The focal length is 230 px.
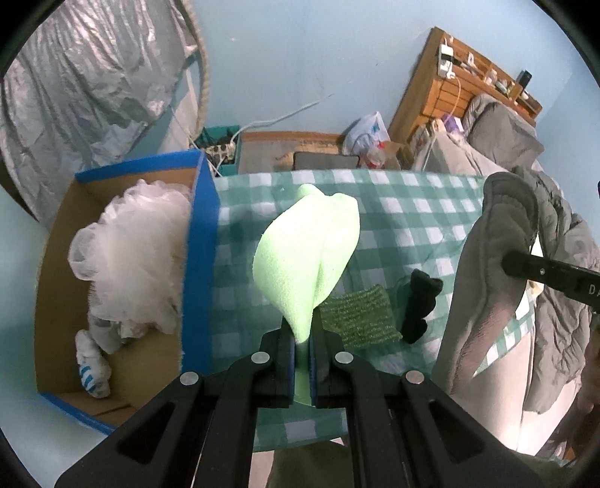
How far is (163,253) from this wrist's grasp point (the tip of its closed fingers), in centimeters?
13.1

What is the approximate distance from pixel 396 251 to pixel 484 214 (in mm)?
169

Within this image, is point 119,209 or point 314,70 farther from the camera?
point 314,70

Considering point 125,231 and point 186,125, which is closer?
point 125,231

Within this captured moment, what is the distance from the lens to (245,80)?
0.916 m

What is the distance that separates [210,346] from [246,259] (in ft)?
0.398

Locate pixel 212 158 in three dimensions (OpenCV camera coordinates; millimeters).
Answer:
(-469, -508, 1116)

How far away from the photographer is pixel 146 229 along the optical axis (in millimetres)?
176

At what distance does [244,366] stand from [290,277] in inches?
1.66

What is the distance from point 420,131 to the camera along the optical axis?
993mm

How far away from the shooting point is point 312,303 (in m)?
0.100

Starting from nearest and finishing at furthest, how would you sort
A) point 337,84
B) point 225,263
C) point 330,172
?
1. point 225,263
2. point 330,172
3. point 337,84

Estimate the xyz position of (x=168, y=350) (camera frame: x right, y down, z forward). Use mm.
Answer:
(-163, 123, 237)

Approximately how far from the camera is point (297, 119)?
120.7 cm

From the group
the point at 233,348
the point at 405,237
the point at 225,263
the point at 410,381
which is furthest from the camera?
the point at 405,237

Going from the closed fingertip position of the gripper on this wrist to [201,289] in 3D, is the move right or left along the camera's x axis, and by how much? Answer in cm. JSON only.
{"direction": "left", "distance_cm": 9.8}

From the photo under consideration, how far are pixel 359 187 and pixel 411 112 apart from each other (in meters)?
1.082

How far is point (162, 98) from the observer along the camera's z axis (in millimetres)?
407

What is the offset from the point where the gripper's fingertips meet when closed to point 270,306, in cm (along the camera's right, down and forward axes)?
(-3.3, 3.2, 14.5)

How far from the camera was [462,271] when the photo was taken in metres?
0.164

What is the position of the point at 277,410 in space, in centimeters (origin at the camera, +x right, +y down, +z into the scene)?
(-2.5, 18.7, 22.6)

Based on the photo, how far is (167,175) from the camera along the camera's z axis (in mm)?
245

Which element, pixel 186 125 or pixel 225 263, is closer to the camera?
pixel 225 263

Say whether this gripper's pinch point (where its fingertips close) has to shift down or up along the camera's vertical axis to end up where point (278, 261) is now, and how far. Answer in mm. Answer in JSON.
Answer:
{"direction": "up", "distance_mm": 31}

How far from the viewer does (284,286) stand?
9.7 cm

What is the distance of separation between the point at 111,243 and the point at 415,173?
1.598ft

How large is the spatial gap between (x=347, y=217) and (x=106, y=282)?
0.199 m
